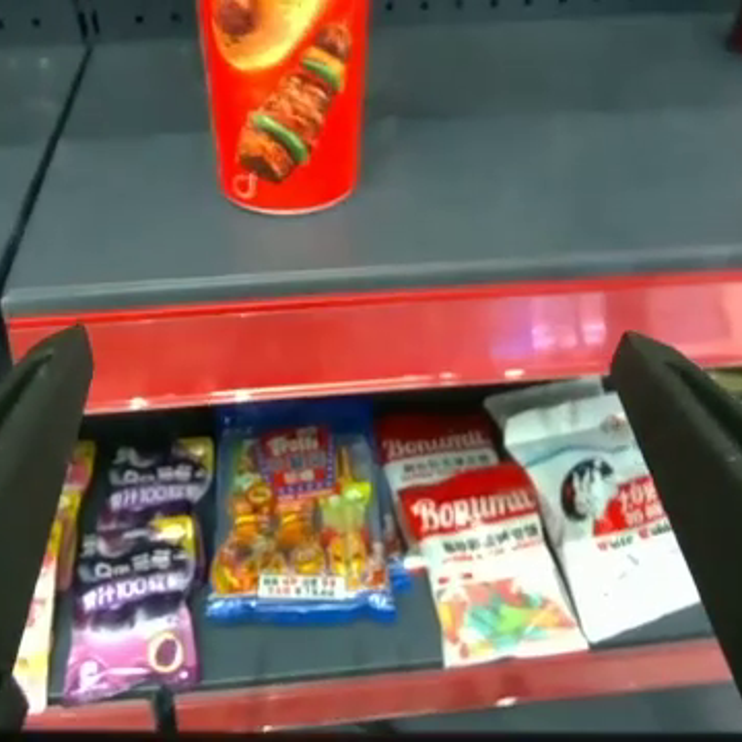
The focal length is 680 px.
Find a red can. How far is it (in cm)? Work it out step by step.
Location: (281, 104)
Endpoints: (211, 107), (361, 107)
Size in the image = 361 - 211 = 150 px
Physical size: about 6.2 cm
Distance from the camera = focal length * physical size / size in the image = 680 * 6.2 / 150 = 28.1 cm
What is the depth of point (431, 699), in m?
0.58
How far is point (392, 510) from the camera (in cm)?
65.5
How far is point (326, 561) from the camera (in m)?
0.60
